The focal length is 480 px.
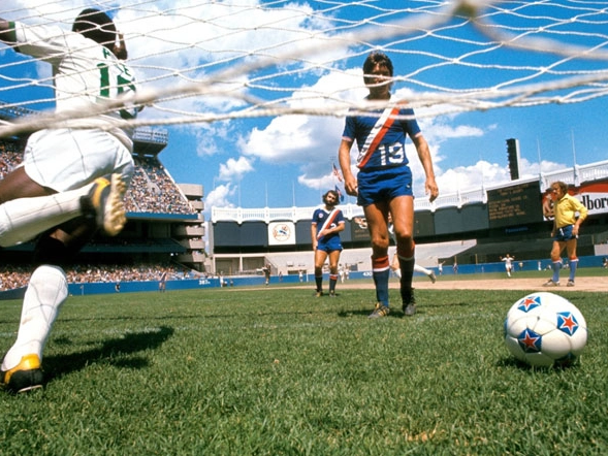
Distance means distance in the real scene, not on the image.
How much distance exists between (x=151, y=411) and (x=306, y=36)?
2.18m

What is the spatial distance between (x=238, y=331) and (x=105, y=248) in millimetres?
39068

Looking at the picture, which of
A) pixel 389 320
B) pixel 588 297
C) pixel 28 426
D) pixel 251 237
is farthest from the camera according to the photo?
pixel 251 237

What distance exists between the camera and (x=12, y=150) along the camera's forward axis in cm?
3286

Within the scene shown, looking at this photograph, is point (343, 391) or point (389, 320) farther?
point (389, 320)

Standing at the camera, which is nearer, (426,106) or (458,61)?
(426,106)

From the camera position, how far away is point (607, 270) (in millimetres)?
21748

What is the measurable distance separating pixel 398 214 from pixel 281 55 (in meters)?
2.55

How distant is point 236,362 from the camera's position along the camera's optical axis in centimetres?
274

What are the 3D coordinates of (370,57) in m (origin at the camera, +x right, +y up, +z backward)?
(0.64, 1.64, -4.64)

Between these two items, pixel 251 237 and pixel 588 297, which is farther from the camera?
pixel 251 237

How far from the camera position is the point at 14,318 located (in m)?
7.31

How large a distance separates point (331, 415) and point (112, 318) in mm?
5277

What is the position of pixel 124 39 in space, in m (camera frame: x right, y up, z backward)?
(-1.18, 1.24, -3.23)

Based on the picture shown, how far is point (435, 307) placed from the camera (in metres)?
5.43

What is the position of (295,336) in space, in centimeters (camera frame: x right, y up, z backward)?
(-6, -81, -361)

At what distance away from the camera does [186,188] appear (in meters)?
57.0

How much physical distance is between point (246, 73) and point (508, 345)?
6.17 ft

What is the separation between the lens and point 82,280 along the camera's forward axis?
35637mm

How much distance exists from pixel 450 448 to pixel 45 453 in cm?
123

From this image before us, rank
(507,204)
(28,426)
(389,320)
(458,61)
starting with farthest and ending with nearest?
(507,204), (389,320), (458,61), (28,426)

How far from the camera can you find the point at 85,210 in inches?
96.0

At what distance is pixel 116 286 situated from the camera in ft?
110
